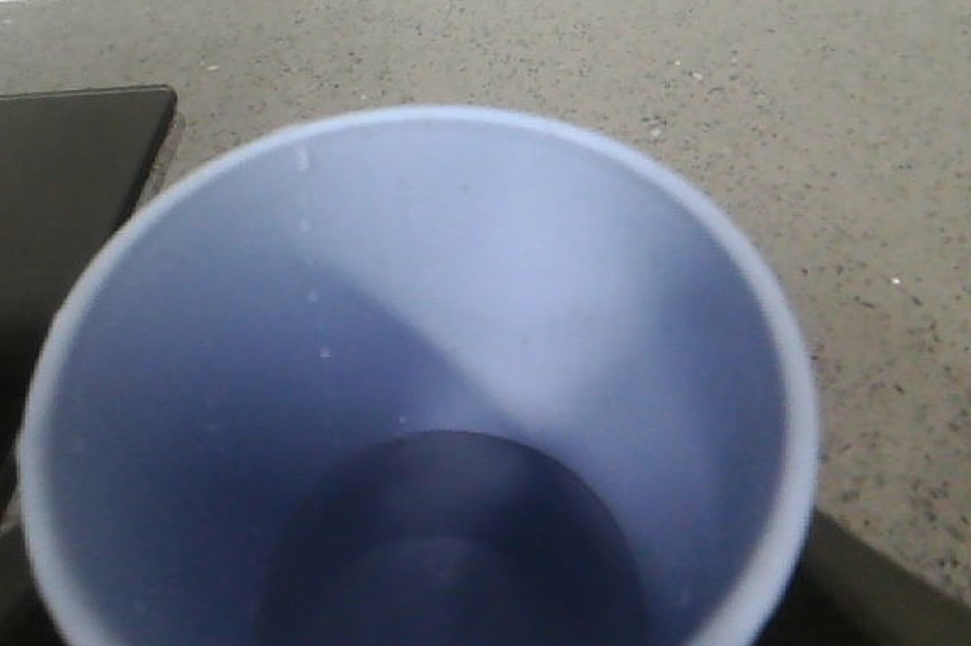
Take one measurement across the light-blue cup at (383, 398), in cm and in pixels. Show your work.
Real size ≈ 6.8 cm
Edge pixels: (28, 398), (815, 398)
Apparent size = 815 − 28 = 787 px
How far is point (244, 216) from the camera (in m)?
0.095
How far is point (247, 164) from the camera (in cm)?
9.3
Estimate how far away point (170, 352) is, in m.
0.090
